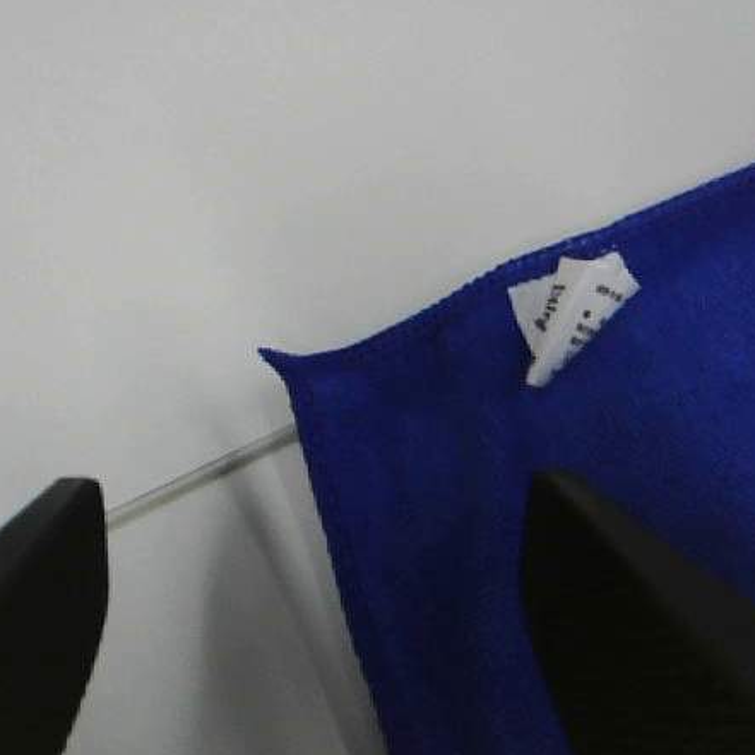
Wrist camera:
Given the gripper's current pointing direction, how far ahead of the fingertips is the blue towel at pixel column 707, row 410 in mm?

48 millimetres

Gripper-to-small white tag at pixel column 562, row 307 alignment offset, please. (Unit: mm)

51 millimetres right, 14 millimetres up

Is the blue towel at pixel column 707, row 410 to your left, gripper-wise?

No

how much further does the gripper need to advance to be level with the small white tag at pixel column 562, row 307
(Unit: mm)

55 millimetres

